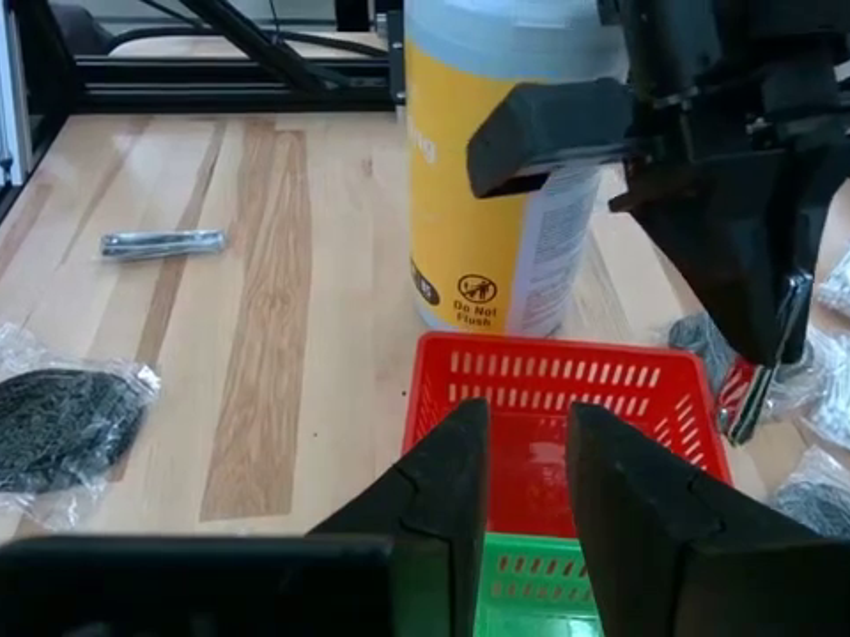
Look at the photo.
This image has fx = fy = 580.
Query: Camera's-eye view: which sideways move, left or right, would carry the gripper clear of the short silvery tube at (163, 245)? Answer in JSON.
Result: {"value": "right"}
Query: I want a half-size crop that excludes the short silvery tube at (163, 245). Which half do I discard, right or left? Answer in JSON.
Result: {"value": "left"}
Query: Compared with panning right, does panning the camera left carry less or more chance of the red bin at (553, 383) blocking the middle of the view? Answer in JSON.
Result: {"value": "less"}
